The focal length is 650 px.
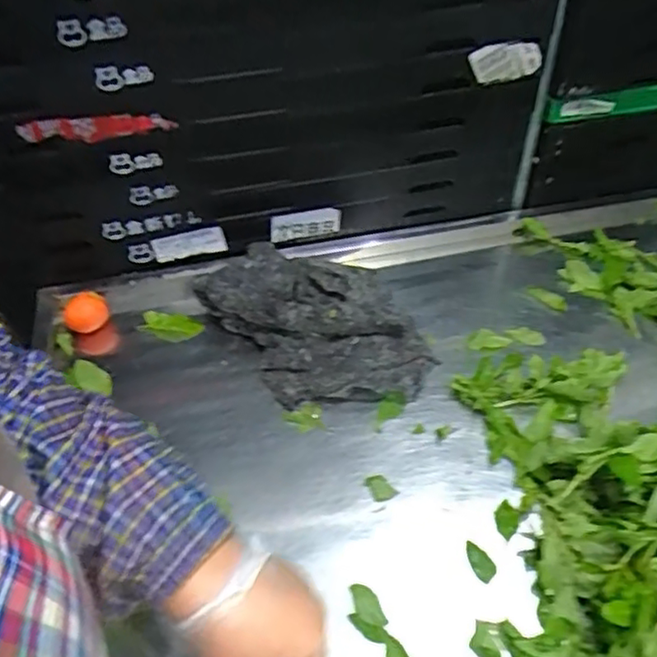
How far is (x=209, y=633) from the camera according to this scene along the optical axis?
34.7cm

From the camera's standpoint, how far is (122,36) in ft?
1.82

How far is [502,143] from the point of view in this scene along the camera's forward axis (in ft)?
2.35

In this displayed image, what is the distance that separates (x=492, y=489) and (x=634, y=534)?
12.5 centimetres

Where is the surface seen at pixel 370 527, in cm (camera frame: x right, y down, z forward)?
(3.4, 16.3, 53.1)

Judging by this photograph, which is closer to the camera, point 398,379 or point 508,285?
point 398,379

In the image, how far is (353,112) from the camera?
690 mm

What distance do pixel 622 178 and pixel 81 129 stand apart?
0.61m

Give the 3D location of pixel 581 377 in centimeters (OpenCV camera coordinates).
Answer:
(23.6, 4.6, 61.1)

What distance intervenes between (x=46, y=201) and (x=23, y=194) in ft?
0.07

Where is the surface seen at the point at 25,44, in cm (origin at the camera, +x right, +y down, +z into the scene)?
(-25.3, -23.7, 54.0)

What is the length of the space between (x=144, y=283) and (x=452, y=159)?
36.9 cm

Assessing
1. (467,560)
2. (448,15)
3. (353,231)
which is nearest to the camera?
(467,560)

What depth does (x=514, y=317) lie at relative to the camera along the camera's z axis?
0.71m

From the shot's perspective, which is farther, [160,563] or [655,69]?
[655,69]

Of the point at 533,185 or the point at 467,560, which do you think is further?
the point at 533,185

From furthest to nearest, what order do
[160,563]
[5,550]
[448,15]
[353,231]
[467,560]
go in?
[353,231], [448,15], [467,560], [160,563], [5,550]

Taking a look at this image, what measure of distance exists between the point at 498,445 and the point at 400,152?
0.33 metres

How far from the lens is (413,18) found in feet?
2.07

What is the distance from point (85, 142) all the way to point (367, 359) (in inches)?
13.24

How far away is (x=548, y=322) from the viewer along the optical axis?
689mm

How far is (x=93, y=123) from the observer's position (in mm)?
596

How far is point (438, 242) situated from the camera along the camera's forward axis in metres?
0.77
